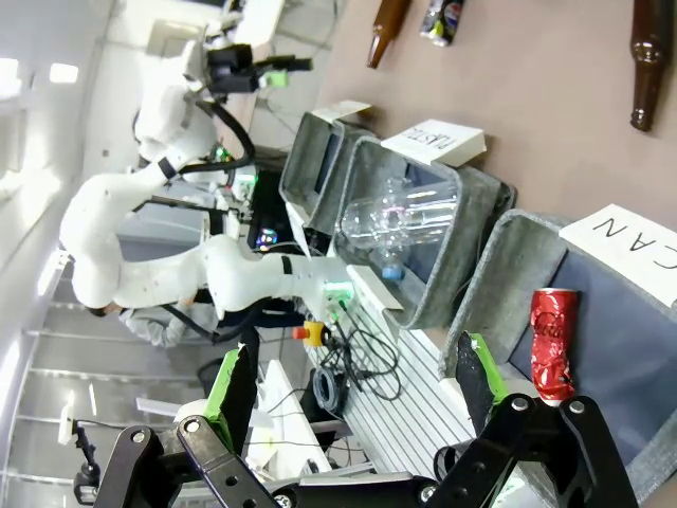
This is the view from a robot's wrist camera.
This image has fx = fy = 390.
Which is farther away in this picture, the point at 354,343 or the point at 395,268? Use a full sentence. Between the point at 354,343 and the point at 395,268, the greater distance from the camera belongs to the point at 354,343.
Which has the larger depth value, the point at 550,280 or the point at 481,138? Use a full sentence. Between the point at 550,280 and the point at 481,138, the one lying at greater depth is the point at 481,138.
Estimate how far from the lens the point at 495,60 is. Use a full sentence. The distance between the lens and the point at 495,60 is 47.5 cm.
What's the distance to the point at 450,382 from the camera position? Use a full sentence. Along the camera's viewing axis, the point at 450,382 is 41.3 cm out.
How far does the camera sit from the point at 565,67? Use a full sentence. Measured from the camera, the point at 565,67 is 36.8 cm away.
